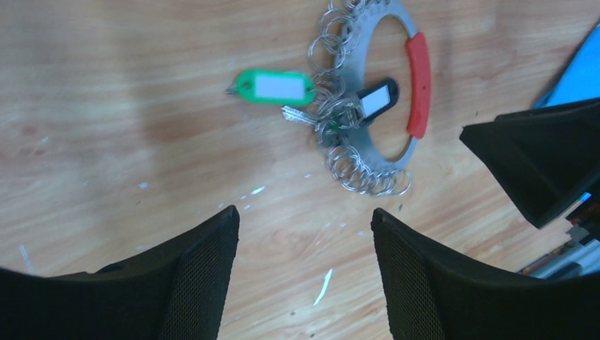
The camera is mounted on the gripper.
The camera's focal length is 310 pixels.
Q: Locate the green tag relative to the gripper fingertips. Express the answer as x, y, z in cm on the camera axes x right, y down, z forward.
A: -2.2, -7.1, 3.6
